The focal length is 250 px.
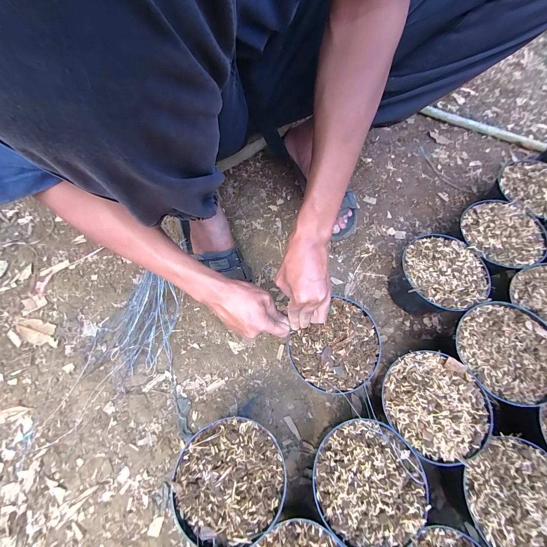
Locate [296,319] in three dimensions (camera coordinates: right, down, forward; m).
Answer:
(0.037, 0.072, 0.401)

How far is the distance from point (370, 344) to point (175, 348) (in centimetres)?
35.5

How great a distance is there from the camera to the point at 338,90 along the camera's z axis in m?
0.277

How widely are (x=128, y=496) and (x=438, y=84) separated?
2.685ft

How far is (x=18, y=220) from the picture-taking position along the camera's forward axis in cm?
61.0

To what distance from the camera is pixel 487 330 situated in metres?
0.402

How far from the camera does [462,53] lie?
0.357 m

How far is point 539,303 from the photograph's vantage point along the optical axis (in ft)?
1.401

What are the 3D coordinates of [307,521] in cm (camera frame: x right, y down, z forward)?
(4.4, 32.0, 32.8)

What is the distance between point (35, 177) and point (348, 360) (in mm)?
461

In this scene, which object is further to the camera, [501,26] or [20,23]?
[501,26]

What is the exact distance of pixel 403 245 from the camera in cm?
58.1

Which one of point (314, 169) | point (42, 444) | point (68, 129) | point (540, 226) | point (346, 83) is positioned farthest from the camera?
point (540, 226)

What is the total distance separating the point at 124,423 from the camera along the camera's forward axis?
17.43 inches

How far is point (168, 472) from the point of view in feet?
1.376

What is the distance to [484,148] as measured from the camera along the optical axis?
69.5cm

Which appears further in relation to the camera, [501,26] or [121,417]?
[121,417]

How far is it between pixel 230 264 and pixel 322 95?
1.033ft

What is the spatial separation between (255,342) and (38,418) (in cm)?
39.9

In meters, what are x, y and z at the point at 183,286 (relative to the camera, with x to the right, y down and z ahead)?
(-0.135, 0.020, 0.382)

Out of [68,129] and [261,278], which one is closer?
[68,129]

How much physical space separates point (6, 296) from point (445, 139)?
1.133 meters

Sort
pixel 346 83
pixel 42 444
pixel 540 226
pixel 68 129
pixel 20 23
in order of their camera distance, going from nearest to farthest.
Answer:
1. pixel 20 23
2. pixel 68 129
3. pixel 346 83
4. pixel 42 444
5. pixel 540 226
